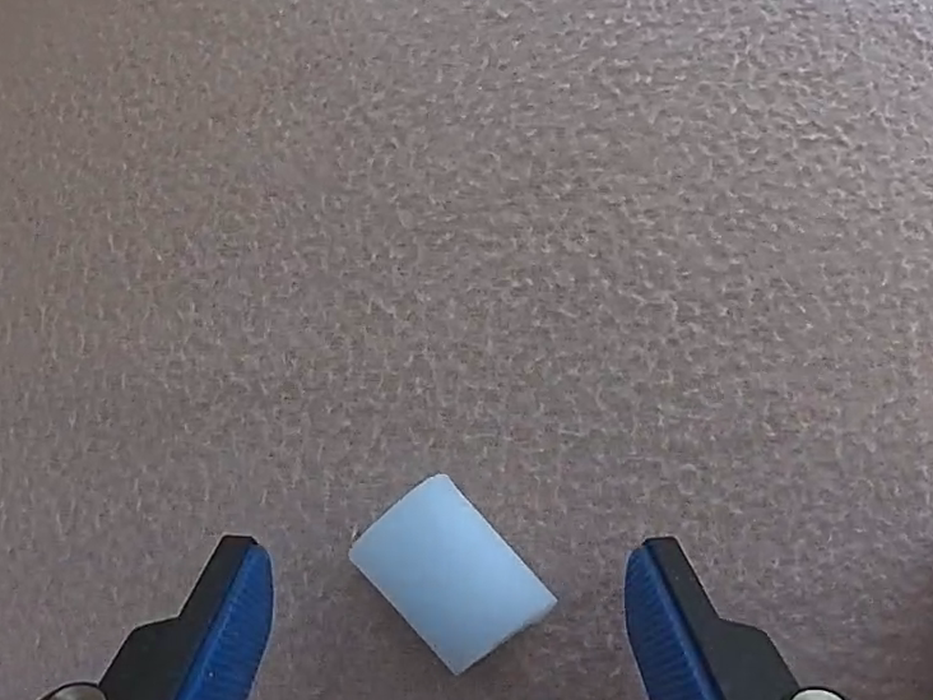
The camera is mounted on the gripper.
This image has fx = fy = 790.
[INFO] the white block at (430,556) width across: 29 mm.
[INFO] the white block at (430,556) camera range: 128 mm.
